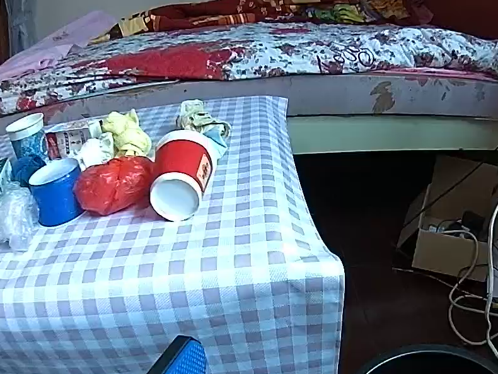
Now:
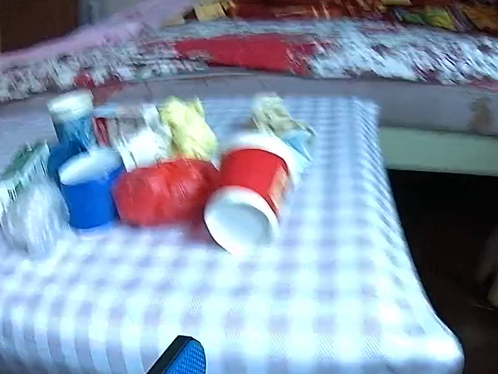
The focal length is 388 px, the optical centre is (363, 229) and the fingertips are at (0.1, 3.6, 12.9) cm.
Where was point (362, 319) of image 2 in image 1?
[269, 253]
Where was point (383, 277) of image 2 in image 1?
[285, 225]
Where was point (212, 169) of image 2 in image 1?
[150, 162]
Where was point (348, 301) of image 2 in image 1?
[259, 243]
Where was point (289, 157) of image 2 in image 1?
[208, 145]
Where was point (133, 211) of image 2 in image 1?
[92, 201]
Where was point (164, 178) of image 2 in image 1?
[114, 171]
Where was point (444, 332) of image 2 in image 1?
[333, 258]
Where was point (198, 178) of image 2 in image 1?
[140, 169]
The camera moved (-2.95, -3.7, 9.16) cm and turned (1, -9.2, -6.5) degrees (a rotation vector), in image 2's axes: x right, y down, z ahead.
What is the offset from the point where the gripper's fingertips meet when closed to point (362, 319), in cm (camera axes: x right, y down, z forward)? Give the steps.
Match in image 1: (269, 253)
Lens distortion: small
Without the rotation = (269, 253) rotated by (-1, 9.2, 6.5) degrees = (330, 252)
Parallax in y = 252 - 319 = -67 px
Pixels from centre = 252 - 229 = 23 px
Depth = (focal length * move down - pixels from centre * move ahead) / parallax = (388 * (-3.7) - 23 * 9.16) / (-67) = (-1435.6 - 210.68) / (-67) = -1646.28 / (-67) = 24.6 cm
Right of the camera = (x - centre x) * depth / focal length = (362 - 363) * 24.6 / 388 = -0.1 cm
Down from the camera = (y - centre y) * depth / focal length = (319 - 229) * 24.6 / 388 = 5.7 cm
From the fingertips = (right, down, depth) - fingertips = (-0.1, 5.7, 24.6) - (0.1, 3.6, 12.9) = (-0.2, 2.1, 11.7) cm
Between the fingers? no
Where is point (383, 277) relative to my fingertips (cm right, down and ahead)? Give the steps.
Match in image 1: (285, 225)
Lens distortion: small
Without the rotation = (285, 225) rotated by (-1, 9.2, 6.5) degrees = (349, 227)
Parallax in y = 227 - 277 = -50 px
Pixels from centre = 227 - 229 = -2 px
Depth = (focal length * move down - pixels from centre * move ahead) / parallax = (388 * (-3.7) - (-2) * 9.16) / (-50) = (-1435.6 - (-18.32)) / (-50) = -1417.28 / (-50) = 28.3 cm
Right of the camera = (x - centre x) * depth / focal length = (383 - 363) * 28.3 / 388 = 1.5 cm
Down from the camera = (y - centre y) * depth / focal length = (277 - 229) * 28.3 / 388 = 3.5 cm
From the fingertips = (right, down, depth) - fingertips = (1.5, 3.5, 28.3) - (0.1, 3.6, 12.9) = (1.4, -0.1, 15.4) cm
Between the fingers? no
